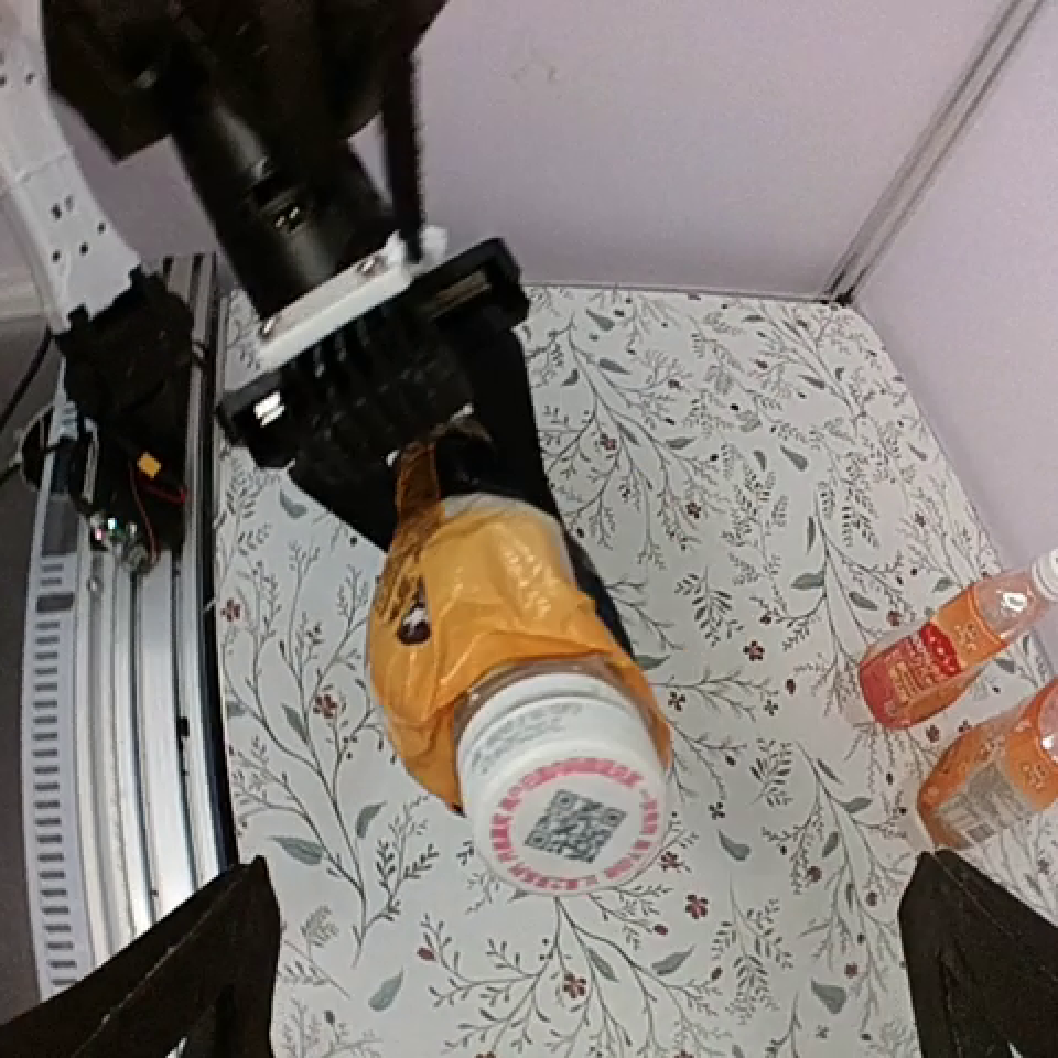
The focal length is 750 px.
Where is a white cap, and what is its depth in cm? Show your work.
Location: (560, 761)
Opposite edges: (467, 808), (658, 757)
Size in pixels = sqrt((658 - 467)**2 + (808 - 757)**2) = 198 px
Real size ~ 2.7 cm
Distance = focal length * real size / size in pixels = 750 * 2.7 / 198 = 10.2 cm
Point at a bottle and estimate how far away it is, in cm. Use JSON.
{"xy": [913, 673], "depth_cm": 48.1}
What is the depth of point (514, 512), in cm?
13.5
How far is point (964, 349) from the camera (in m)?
0.724
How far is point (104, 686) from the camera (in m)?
0.408
